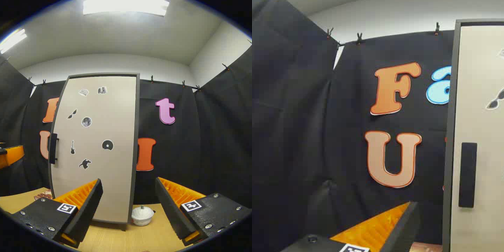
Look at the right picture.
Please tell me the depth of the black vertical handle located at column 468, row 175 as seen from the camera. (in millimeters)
330 millimeters
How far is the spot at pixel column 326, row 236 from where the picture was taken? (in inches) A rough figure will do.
39 inches
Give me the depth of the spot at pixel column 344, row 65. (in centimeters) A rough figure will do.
128 centimeters
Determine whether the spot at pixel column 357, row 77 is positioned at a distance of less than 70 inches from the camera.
yes
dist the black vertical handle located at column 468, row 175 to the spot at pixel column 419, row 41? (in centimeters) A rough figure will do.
107 centimeters
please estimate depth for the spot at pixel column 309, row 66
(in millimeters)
1129 millimeters
